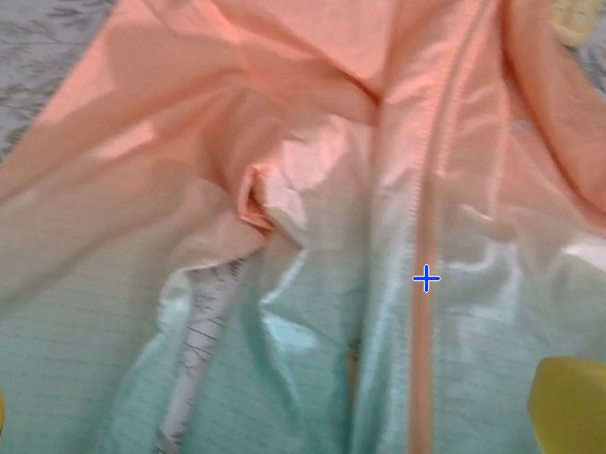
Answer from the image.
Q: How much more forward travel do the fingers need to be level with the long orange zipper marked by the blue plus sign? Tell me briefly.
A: Roughly 0.199 metres ahead of the tips.
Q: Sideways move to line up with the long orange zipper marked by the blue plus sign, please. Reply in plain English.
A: 0.102 metres right to line up with the long orange zipper marked by the blue plus sign.
